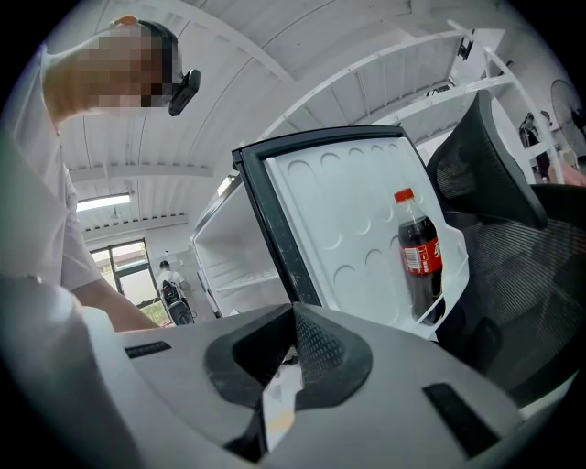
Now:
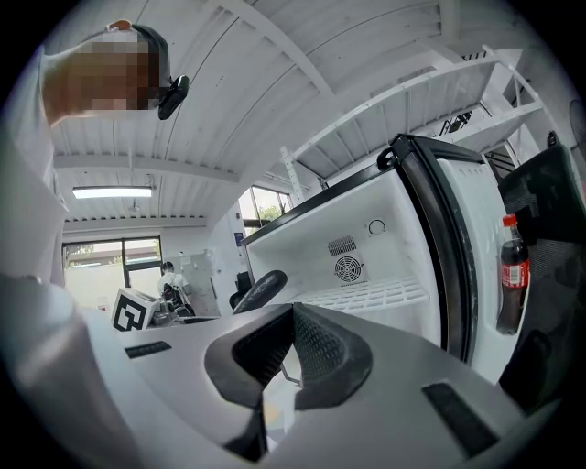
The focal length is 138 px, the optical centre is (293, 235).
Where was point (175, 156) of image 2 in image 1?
[147, 159]
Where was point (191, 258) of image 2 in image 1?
[177, 256]
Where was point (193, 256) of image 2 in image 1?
[178, 253]
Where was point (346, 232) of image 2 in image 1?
hidden
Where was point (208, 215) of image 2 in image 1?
[188, 212]
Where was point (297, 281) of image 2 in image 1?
[242, 264]
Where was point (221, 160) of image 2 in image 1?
[192, 157]
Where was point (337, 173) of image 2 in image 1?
hidden
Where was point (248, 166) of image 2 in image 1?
[220, 159]
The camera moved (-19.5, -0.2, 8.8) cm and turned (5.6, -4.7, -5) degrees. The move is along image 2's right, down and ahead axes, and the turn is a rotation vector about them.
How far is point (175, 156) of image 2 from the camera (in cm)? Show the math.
Match in image 1: (147, 159)
Lens distortion: too large to triangulate
Depth by eye ≈ 141.8 cm
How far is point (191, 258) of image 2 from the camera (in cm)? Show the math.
Match in image 1: (177, 256)
Lens distortion: too large to triangulate
Depth by eye ≈ 264.9 cm
